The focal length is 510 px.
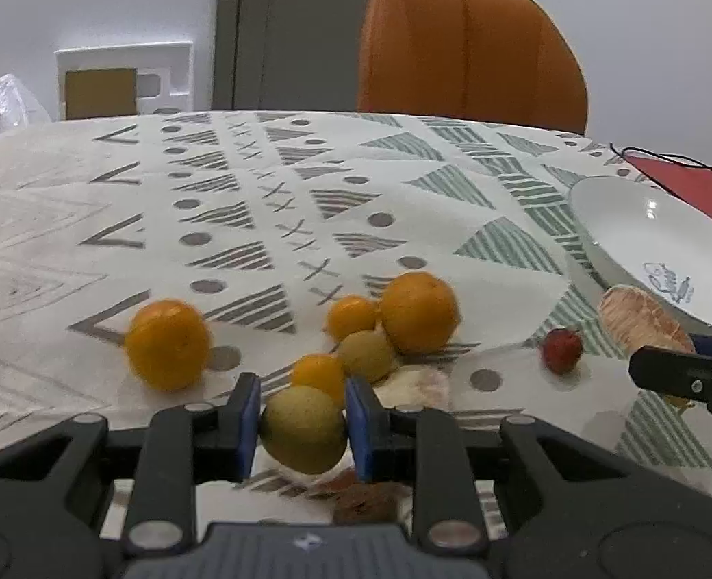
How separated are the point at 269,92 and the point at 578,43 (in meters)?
1.026

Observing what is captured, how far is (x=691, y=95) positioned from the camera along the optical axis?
878 mm

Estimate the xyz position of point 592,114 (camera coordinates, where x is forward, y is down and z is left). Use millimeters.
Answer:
(1195, -452, -639)

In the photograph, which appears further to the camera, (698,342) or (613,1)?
(613,1)

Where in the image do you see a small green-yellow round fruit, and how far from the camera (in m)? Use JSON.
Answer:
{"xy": [303, 429], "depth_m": 0.129}

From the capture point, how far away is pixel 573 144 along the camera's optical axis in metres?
0.576

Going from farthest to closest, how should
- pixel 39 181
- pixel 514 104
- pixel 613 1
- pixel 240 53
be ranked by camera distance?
pixel 240 53, pixel 613 1, pixel 514 104, pixel 39 181

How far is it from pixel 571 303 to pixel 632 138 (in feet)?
3.303

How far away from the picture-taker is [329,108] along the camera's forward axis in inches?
68.71

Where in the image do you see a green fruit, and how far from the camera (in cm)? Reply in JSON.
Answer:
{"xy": [367, 354], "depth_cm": 23.2}

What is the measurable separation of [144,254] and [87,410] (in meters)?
0.114

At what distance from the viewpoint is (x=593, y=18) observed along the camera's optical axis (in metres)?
1.108

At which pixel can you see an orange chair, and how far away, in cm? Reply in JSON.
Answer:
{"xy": [469, 55], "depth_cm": 81.3}

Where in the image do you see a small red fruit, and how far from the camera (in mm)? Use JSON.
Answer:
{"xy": [562, 349], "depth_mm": 259}

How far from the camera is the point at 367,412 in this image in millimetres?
116

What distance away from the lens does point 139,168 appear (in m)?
0.367

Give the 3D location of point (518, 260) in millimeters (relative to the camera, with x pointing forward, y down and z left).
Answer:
(344, -20, -114)

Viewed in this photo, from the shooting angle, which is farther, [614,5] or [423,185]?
[614,5]

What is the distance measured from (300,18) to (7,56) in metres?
1.008

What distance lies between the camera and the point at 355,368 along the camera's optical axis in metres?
0.230

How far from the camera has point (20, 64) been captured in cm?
129.2
